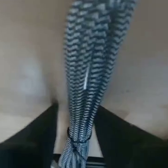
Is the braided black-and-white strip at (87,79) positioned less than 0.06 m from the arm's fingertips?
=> yes
